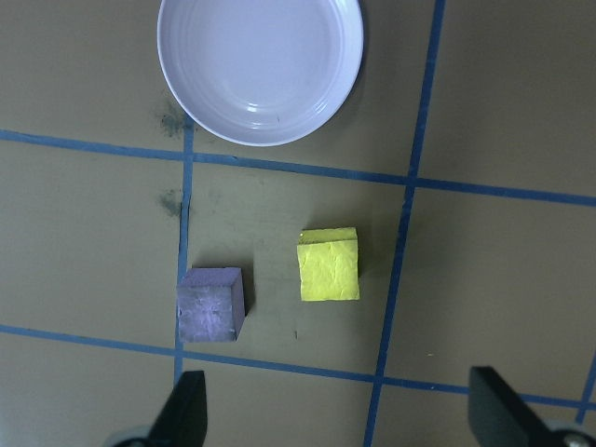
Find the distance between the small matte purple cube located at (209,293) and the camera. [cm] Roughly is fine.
It's roughly 41 cm from the lens.
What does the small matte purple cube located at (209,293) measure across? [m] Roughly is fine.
That'd be about 0.07 m.
